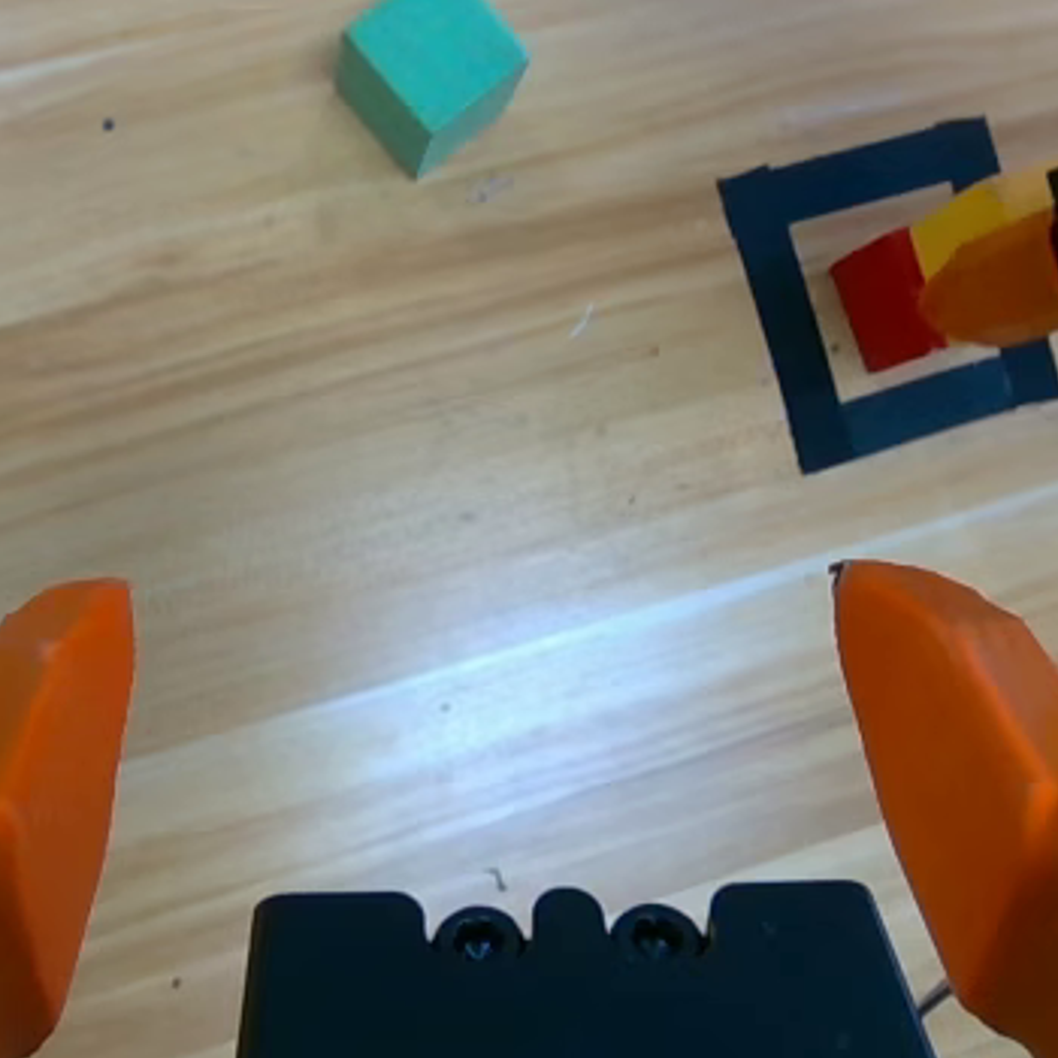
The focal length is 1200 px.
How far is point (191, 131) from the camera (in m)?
0.378
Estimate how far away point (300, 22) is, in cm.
38.4
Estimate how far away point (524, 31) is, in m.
0.393
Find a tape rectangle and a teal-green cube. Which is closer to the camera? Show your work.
Tape rectangle: pixel (796, 315), depth ≈ 40.1 cm
Teal-green cube: pixel (433, 64), depth ≈ 34.7 cm
Comparison: 34.7 < 40.1
Answer: teal-green cube
